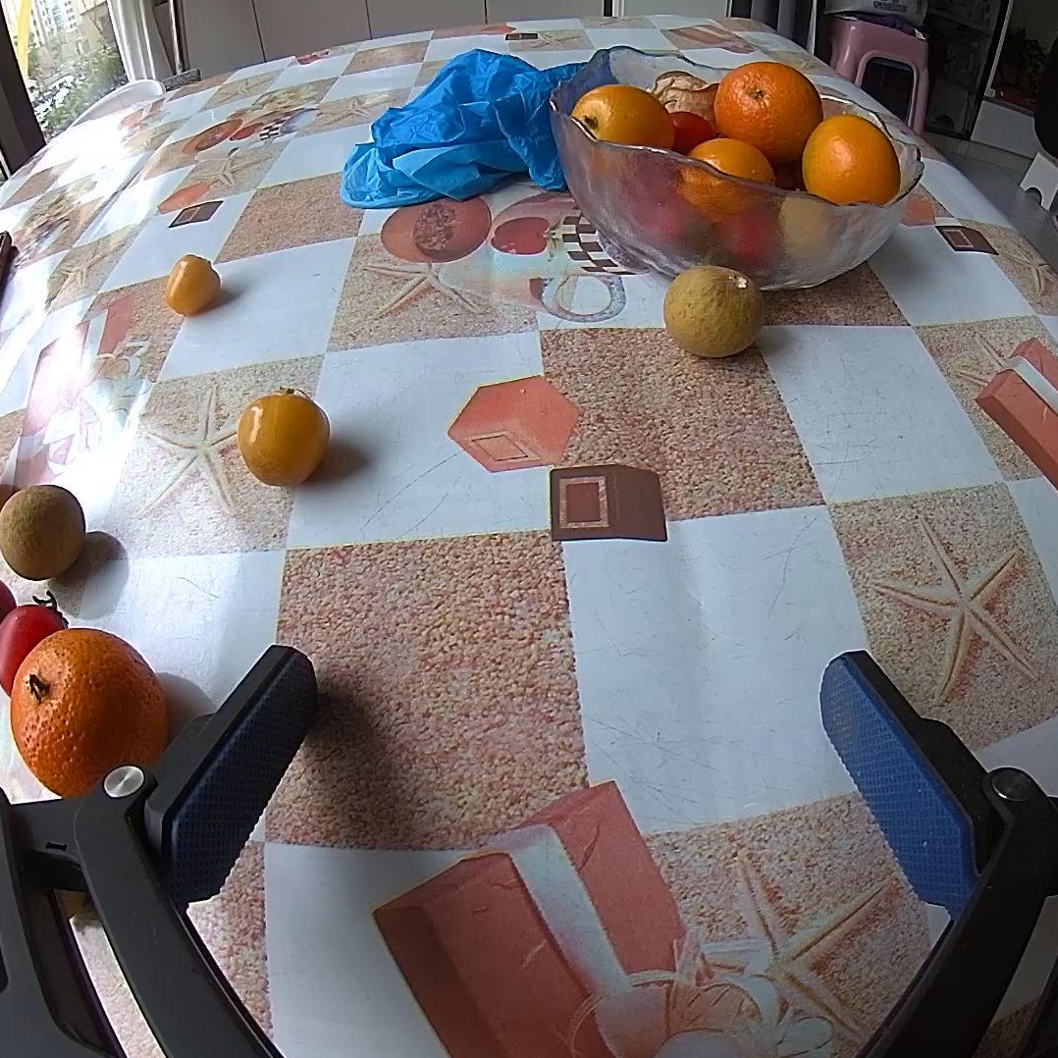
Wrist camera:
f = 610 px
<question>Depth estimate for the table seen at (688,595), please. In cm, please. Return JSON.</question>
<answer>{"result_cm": 12.8}</answer>
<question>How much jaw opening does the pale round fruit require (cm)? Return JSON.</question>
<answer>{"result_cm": 2.8}</answer>
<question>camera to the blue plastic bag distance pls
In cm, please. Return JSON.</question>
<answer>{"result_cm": 21.2}</answer>
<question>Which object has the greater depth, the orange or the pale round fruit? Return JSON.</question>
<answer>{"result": "pale round fruit"}</answer>
